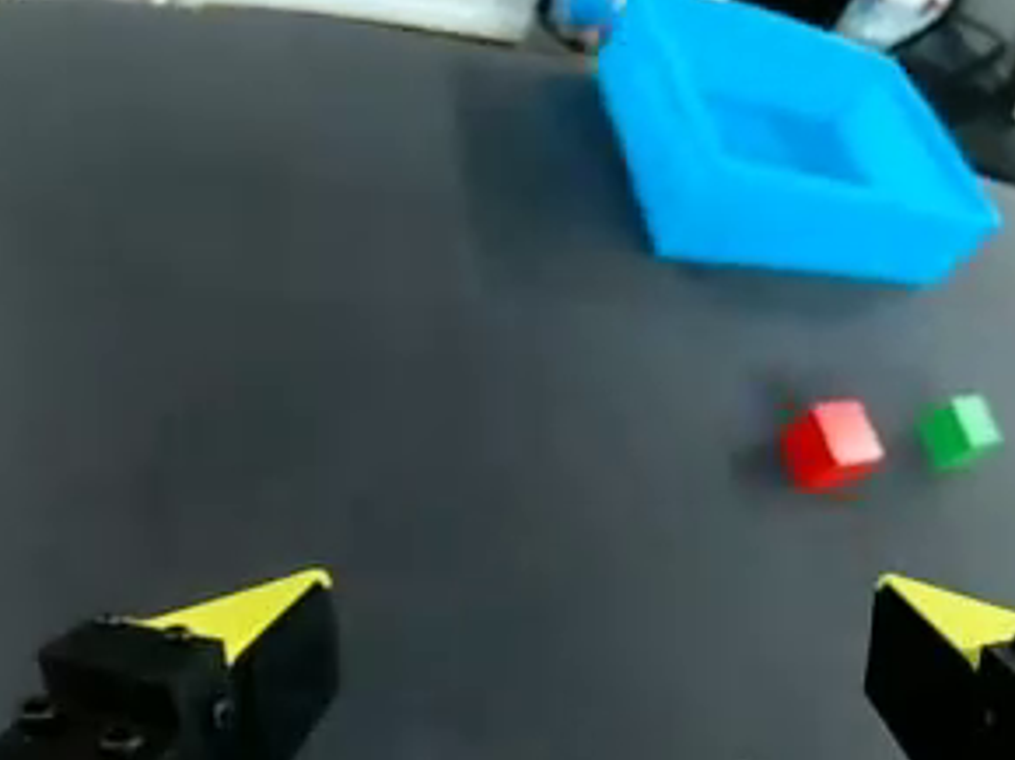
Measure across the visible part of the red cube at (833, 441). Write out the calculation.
Actual span ≈ 4.2 cm
Edges: (789, 464), (871, 423)
Span in pixels = sqrt((871 - 789)^2 + (464 - 423)^2) = 92 px
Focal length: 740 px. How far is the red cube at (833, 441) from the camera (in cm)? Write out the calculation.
Depth = focal length * actual span / span in pixels = 740 * 4.2 / 92 = 33.8 cm
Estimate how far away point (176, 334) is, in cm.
23.7
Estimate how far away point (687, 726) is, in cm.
23.5
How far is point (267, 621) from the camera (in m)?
0.085
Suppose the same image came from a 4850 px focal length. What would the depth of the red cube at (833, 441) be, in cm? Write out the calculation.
Depth = focal length * actual span / span in pixels = 4850 * 4.2 / 92 = 221.4 cm
